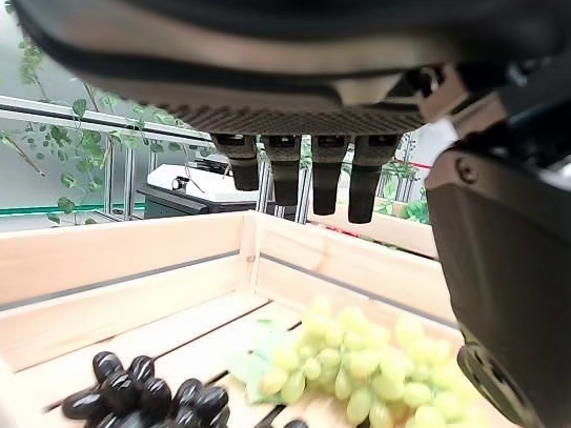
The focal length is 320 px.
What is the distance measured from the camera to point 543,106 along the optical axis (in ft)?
0.184

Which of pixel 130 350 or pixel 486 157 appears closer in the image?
pixel 486 157

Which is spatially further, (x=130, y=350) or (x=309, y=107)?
(x=130, y=350)

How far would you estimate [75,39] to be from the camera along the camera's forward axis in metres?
0.053

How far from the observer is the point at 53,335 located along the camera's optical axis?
1.009ft

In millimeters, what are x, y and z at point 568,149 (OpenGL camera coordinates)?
(53, 12, -58)

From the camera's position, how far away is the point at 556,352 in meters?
0.067

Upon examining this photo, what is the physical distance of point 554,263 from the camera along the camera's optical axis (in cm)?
5.9

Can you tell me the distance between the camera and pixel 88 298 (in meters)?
0.329

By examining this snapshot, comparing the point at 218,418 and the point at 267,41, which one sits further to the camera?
the point at 218,418

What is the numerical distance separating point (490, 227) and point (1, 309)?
0.363m

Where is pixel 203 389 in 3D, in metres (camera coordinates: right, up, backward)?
(-0.061, -0.130, -0.233)

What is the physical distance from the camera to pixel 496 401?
0.085m

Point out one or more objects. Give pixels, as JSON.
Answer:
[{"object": "green grapes", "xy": [369, 373]}]

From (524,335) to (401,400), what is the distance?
0.220 meters

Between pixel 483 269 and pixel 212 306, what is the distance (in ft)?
1.306

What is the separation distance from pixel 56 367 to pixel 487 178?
14.09 inches

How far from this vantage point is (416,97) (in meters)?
0.061
